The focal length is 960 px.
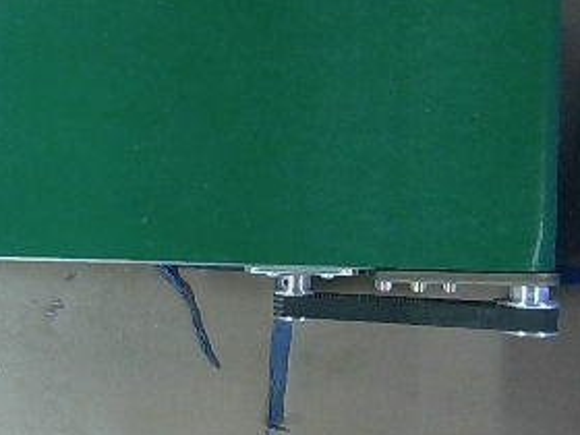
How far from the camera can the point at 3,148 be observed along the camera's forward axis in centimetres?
41.4

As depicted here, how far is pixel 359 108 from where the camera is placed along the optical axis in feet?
1.391

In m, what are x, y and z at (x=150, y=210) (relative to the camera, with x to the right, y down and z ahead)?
(-0.061, -0.003, 0.419)

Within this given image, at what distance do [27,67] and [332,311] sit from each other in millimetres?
175

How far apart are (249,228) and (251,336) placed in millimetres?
95

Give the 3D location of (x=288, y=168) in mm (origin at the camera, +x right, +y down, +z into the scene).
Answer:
(-1, -21, 422)

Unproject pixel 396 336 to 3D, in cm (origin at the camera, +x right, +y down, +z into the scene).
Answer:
(5.3, 6.1, 50.3)

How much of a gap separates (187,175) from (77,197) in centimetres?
5.0

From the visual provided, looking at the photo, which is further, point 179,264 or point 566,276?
point 566,276

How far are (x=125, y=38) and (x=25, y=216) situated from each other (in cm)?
9.0

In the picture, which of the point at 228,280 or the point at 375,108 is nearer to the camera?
the point at 375,108

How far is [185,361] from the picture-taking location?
496mm

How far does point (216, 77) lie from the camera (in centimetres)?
41.9

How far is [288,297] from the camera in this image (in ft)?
1.459

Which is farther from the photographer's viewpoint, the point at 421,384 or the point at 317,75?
the point at 421,384

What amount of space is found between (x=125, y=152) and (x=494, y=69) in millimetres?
163

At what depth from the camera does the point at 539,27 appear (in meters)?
0.429

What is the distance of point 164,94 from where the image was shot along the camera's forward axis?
0.418m

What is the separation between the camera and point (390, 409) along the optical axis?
0.504m

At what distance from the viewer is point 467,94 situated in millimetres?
427

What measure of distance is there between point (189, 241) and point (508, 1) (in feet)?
0.561
